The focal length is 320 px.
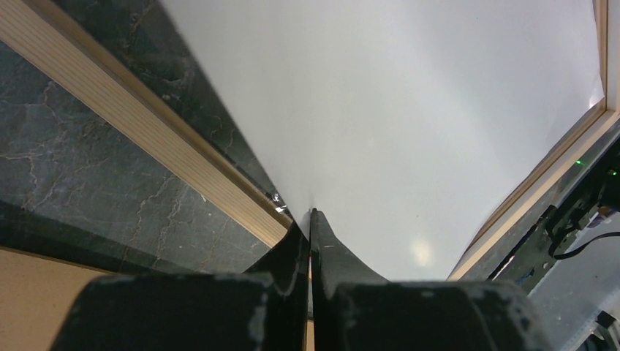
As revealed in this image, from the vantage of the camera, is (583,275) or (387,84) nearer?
(387,84)

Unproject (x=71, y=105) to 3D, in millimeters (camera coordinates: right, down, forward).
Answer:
(-108, -32, 139)

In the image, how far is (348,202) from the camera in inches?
9.02

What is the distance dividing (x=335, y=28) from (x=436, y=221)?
0.613 feet

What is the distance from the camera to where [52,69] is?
0.426 ft

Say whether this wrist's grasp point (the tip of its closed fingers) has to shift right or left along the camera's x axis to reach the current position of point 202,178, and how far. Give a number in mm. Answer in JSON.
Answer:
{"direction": "left", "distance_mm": 61}

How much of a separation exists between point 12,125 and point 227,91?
91 mm

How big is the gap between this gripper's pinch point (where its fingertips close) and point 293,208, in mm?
63

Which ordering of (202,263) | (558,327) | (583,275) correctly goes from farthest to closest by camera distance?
(558,327) > (583,275) > (202,263)

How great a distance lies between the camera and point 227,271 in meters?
0.212

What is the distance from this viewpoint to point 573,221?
40.7 centimetres

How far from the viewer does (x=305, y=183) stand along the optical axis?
8.16 inches

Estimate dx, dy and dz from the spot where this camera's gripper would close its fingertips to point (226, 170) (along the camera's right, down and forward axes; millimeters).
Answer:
(-49, -22, 33)

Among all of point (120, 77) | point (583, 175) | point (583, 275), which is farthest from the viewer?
point (583, 275)

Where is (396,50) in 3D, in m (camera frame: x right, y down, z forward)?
(0.051, -0.079, 0.198)

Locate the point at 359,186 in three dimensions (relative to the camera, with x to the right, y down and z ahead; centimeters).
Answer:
(3.2, 0.7, 22.8)

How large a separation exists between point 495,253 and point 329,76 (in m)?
0.312

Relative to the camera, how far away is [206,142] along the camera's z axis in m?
0.171

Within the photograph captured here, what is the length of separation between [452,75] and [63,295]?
26.5 cm

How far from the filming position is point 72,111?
140mm

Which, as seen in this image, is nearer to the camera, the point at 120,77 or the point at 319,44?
the point at 120,77

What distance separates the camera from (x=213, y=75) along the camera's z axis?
0.159 metres

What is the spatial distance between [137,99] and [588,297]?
0.819 metres

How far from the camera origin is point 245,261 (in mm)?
216

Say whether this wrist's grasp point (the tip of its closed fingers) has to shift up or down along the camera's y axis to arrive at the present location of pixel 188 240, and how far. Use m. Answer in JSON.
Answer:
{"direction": "down", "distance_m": 0.020}

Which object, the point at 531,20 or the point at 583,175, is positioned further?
the point at 583,175

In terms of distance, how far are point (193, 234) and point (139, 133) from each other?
68 mm
